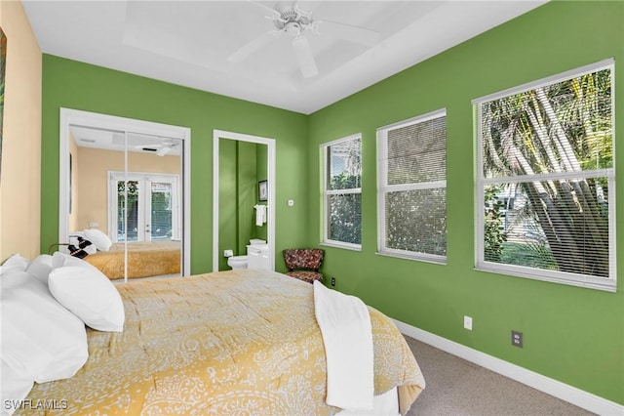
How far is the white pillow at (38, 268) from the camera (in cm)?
167.7
